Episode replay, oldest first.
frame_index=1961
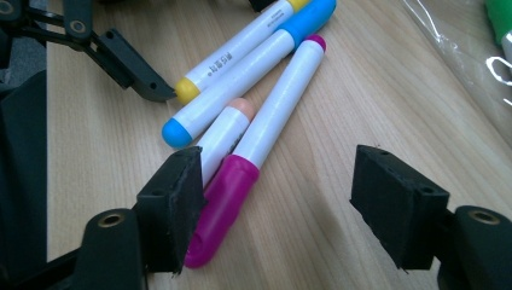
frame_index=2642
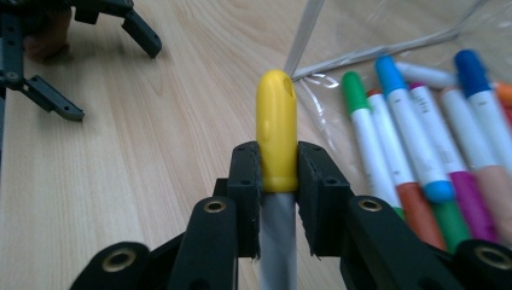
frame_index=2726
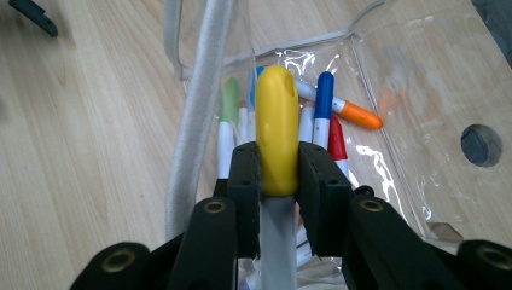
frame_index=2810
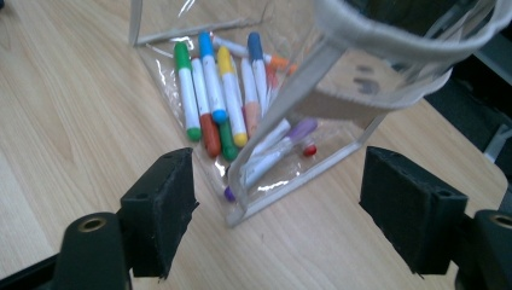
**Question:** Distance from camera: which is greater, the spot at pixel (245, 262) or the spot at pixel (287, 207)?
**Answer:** spot at pixel (287, 207)

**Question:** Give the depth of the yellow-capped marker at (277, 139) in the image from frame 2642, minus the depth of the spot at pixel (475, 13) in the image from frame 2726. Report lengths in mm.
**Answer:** -218

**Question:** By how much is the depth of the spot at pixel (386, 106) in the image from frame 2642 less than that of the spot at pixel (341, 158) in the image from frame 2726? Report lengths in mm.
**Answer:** 57

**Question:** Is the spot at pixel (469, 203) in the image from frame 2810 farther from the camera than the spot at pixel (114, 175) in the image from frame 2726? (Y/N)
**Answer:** Y

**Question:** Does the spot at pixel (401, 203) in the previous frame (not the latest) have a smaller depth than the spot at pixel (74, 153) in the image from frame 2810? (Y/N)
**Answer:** N

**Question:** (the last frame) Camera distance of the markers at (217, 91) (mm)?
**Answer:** 288

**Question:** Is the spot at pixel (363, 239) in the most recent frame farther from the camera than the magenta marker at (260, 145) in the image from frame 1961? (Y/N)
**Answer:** Y

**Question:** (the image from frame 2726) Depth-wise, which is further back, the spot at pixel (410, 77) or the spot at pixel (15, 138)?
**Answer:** spot at pixel (410, 77)

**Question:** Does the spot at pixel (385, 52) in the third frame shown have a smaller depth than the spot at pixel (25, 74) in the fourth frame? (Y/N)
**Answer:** N

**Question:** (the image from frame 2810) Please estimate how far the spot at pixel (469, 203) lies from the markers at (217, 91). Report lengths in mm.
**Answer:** 360

